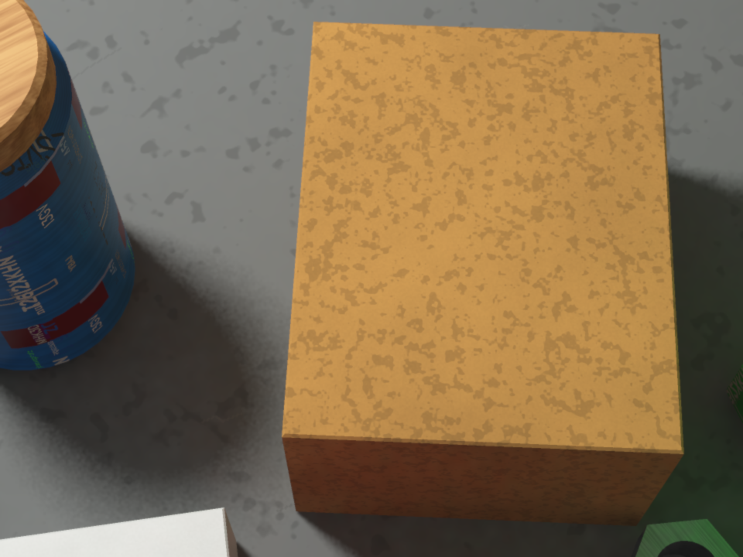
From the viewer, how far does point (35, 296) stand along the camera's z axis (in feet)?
1.33

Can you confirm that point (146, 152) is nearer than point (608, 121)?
No

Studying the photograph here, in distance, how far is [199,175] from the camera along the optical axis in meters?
0.49

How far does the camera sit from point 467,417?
0.37m

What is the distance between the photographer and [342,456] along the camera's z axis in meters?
0.38

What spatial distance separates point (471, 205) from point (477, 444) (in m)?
0.07

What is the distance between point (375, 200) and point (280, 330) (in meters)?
0.08

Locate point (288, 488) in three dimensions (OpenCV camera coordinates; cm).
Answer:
(-2.7, 6.8, 43.7)

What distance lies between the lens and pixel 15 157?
35.0 cm

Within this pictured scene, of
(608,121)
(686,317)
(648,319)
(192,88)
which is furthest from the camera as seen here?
(192,88)

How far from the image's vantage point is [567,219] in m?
0.40

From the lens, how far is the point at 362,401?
37.1cm

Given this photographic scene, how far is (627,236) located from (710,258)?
92 millimetres

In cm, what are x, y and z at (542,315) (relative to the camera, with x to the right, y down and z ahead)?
(4.8, 1.0, 38.1)

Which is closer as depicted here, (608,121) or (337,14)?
(608,121)

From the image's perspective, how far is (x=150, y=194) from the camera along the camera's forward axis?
48.4 centimetres

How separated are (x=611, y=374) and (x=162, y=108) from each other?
0.689 feet
